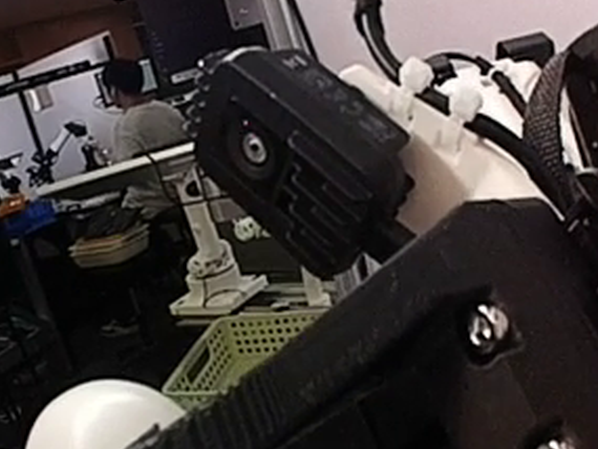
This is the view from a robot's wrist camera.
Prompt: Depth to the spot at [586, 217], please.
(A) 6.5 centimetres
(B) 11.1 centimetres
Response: B

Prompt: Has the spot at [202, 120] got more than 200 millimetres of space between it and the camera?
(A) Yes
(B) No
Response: B

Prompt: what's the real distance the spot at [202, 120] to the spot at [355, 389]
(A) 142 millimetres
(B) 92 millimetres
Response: B

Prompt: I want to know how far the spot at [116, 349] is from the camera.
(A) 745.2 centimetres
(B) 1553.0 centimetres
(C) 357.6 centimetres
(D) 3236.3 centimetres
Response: C

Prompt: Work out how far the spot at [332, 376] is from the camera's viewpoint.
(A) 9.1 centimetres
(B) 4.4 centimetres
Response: A

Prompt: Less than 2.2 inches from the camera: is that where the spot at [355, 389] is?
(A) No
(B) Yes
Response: A

